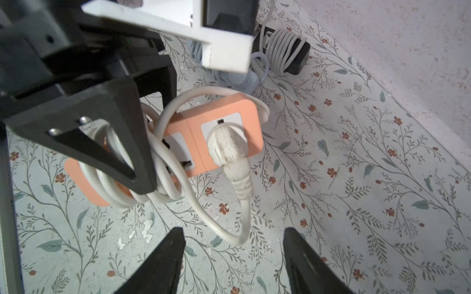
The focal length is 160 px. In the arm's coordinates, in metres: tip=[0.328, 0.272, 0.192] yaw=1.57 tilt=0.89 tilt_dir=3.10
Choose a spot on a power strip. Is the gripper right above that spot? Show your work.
Power strip: pixel (190, 126)
Where the gripper would land: (227, 228)
Offset right in the image ≈ -0.035 m
Offset up in the image ≈ 0.072 m
Image right, in the arm's axes = (cos(yaw), sin(yaw)) = (cos(1.57), sin(1.57)) = (0.001, 1.000)
Image up, in the arm's axes = (-sin(yaw), cos(yaw)) = (-1.000, 0.001)
Move = offset right · image right + offset up · image up = -0.035 · (0.001, 1.000) + 0.072 · (-1.000, 0.001) = (-0.072, -0.035) m
Goal = tip + move = (0.328, 0.272) + (-0.072, -0.035) = (0.256, 0.237) m
Length of the move = √((-0.072)² + (-0.035)²) = 0.080 m
Lined up (within 0.02 m)? 0.080 ≥ 0.02, so no
